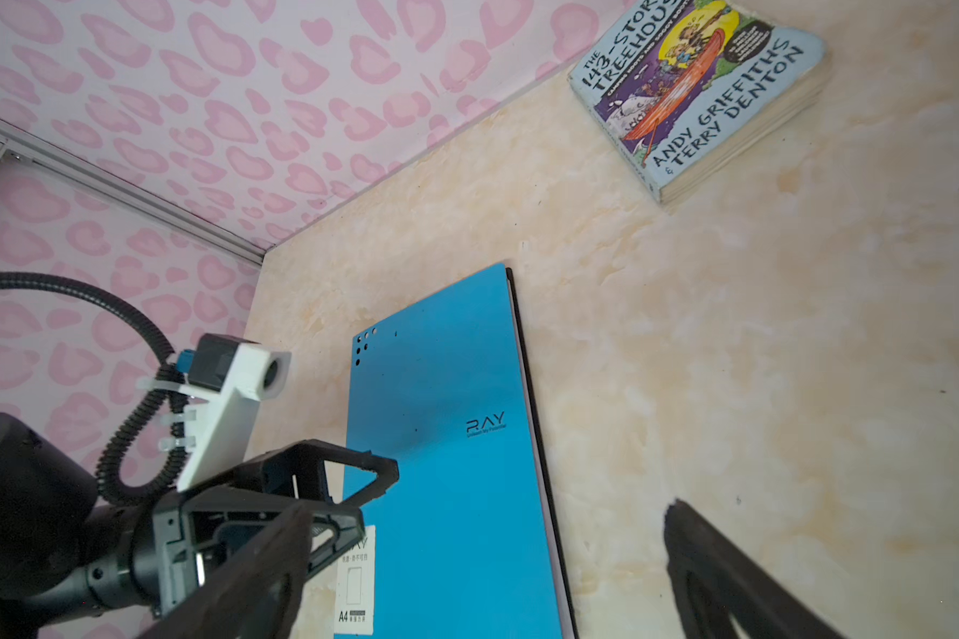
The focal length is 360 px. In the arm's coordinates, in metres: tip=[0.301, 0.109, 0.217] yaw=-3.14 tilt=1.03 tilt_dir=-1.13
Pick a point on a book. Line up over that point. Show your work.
Book: pixel (697, 93)
Where the gripper would land: (654, 503)
Error right in the picture: about 0.093 m
Error up in the picture: about 0.289 m
Picture right, in the arm's axes = (cos(yaw), sin(yaw)) = (cos(-3.14), sin(-3.14)) = (-1.000, -0.002)
Picture up, in the arm's axes = (-sin(yaw), cos(yaw)) = (0.002, -1.000)
Move = error right * picture right + error up * picture up = 0.093 * (-1.000, -0.002) + 0.289 * (0.002, -1.000) = (-0.092, -0.289) m
Goal = tip + move = (0.301, 0.109) + (-0.092, -0.289) = (0.209, -0.180) m
Length of the move = sqrt((-0.092)^2 + (-0.289)^2) = 0.303 m
Already lined up (within 0.02 m)? 0.303 >= 0.02, so no
